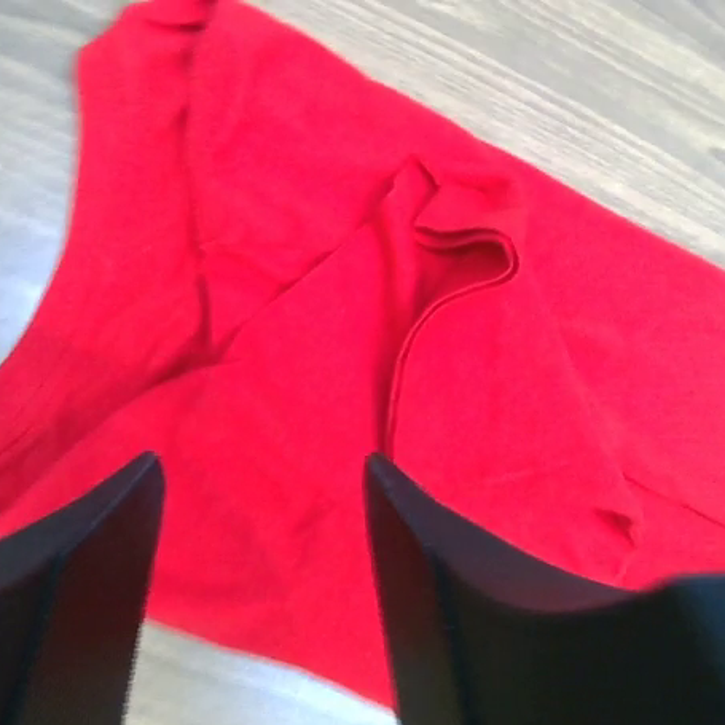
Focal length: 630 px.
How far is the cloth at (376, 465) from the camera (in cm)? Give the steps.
Physical size: about 23.7 cm
Edge pixels: (304, 667), (492, 147)
Size in pixels = sqrt((492 - 304)^2 + (667 - 147)^2) = 553 px
Depth = focal length * physical size / size in pixels = 630 * 23.7 / 553 = 27.0 cm
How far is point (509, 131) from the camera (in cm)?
27.4
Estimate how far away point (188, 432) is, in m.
0.249
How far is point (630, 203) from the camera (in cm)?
28.6
